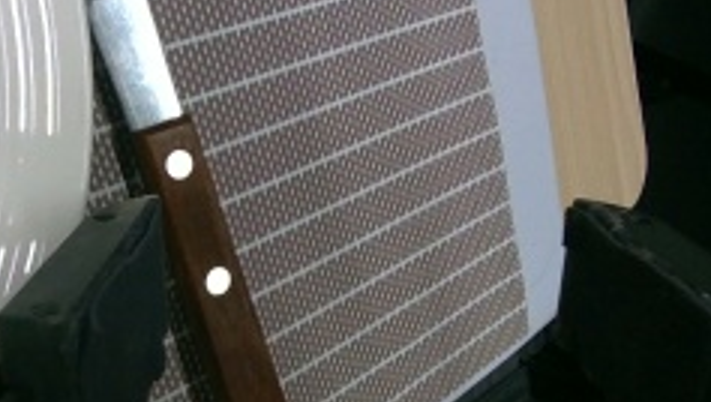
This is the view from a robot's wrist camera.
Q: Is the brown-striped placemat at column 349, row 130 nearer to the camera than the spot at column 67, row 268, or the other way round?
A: The spot at column 67, row 268
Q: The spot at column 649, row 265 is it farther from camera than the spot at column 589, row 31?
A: No
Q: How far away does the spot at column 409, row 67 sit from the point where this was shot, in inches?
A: ~7.3 inches
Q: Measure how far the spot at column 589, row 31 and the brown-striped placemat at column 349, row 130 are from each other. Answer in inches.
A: ~6.0 inches
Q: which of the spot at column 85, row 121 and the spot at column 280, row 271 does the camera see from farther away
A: The spot at column 280, row 271
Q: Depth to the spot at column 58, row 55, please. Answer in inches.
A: ~3.8 inches
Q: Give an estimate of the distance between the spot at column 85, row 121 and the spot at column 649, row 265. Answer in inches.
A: ~3.3 inches
